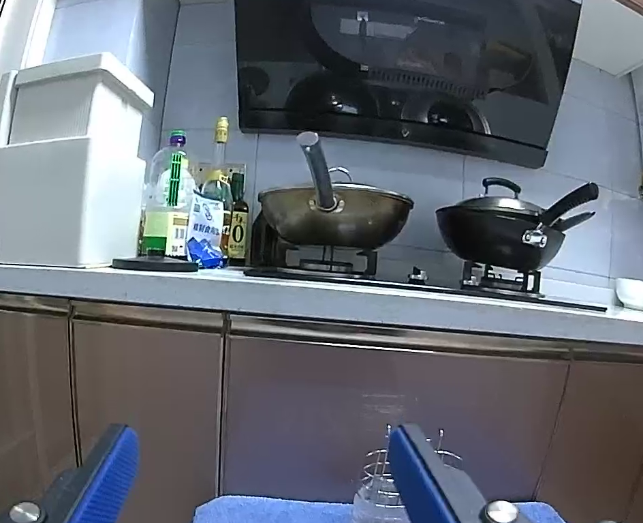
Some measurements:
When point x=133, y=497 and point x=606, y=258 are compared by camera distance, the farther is point x=606, y=258.
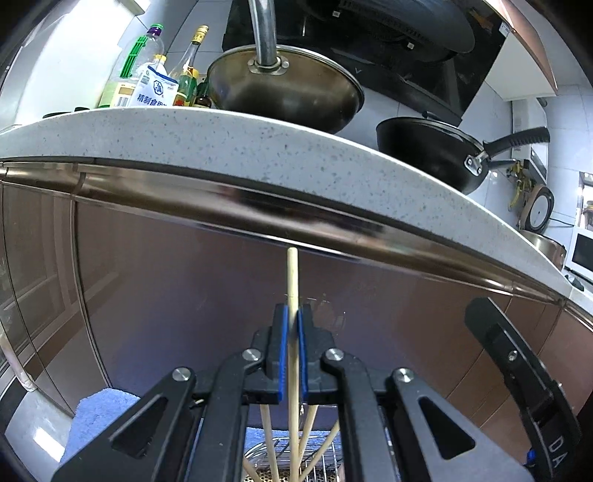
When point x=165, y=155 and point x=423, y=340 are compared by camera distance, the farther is point x=423, y=340.
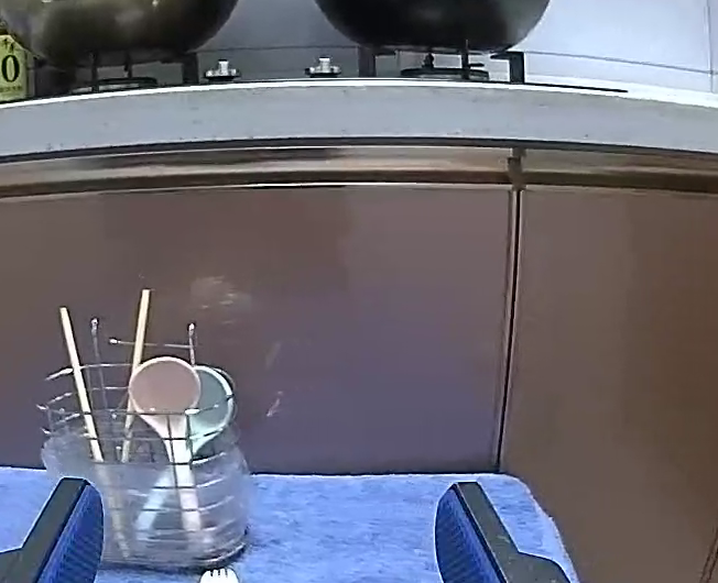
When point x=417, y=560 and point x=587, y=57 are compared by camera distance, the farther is point x=587, y=57.
